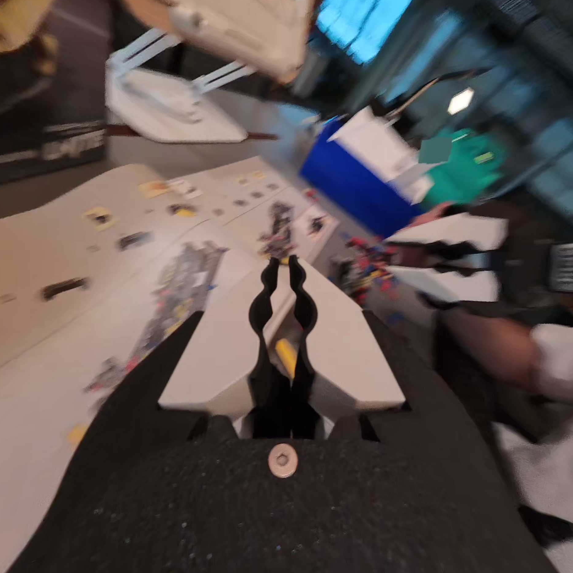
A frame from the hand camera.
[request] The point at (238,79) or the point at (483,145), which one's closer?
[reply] The point at (483,145)
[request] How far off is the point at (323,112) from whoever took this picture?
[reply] Roughly 4896 millimetres
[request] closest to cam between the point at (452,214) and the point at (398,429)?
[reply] The point at (398,429)
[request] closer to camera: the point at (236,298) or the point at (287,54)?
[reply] The point at (236,298)
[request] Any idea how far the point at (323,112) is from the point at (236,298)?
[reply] Roughly 5953 millimetres
